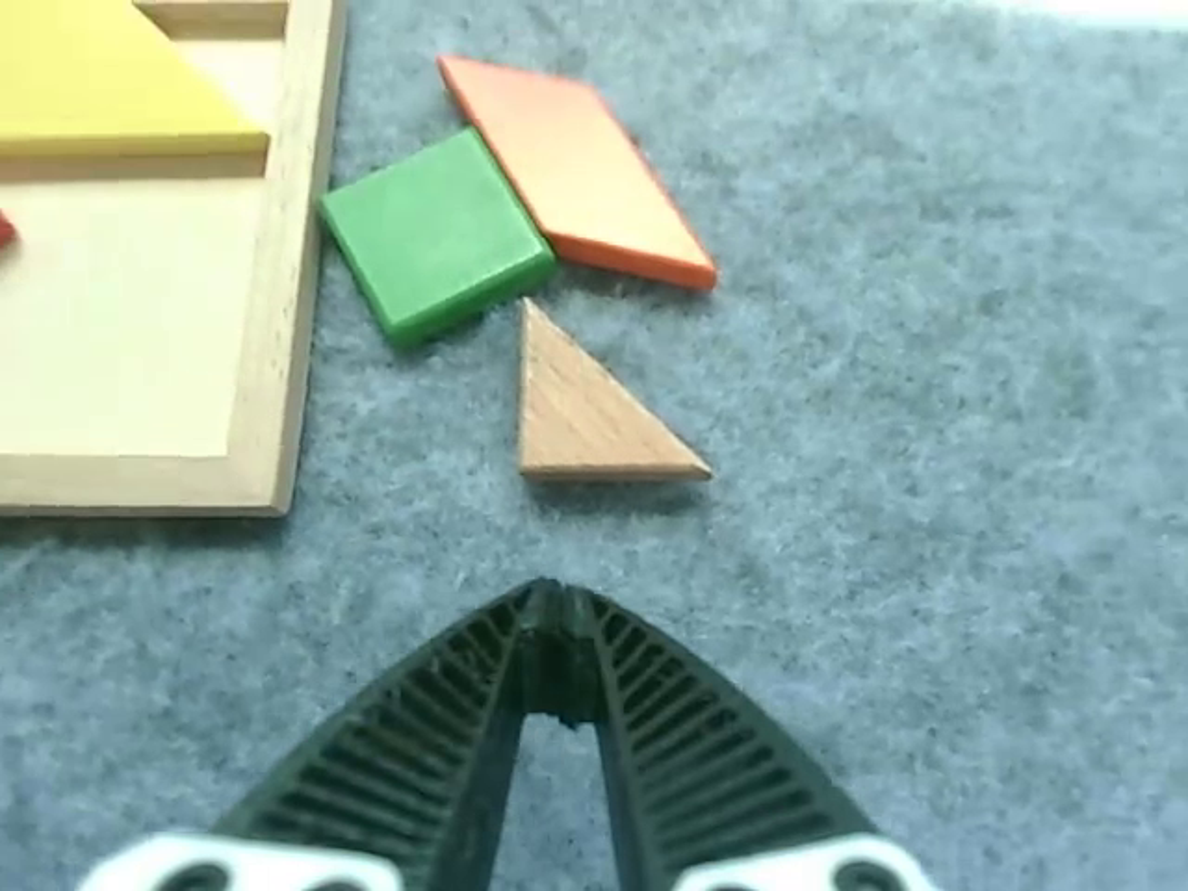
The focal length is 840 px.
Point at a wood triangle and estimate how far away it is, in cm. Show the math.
Position in the image: (585, 411)
Opposite edges: (531, 479), (621, 383)
Apparent size = sqrt((621 - 531)^2 + (479 - 383)^2) = 132 px
Actual size: about 2.4 cm
Distance = focal length * actual size / apparent size = 840 * 2.4 / 132 = 15.3 cm
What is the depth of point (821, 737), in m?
0.15
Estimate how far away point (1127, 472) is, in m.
0.16
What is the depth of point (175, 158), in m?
0.18
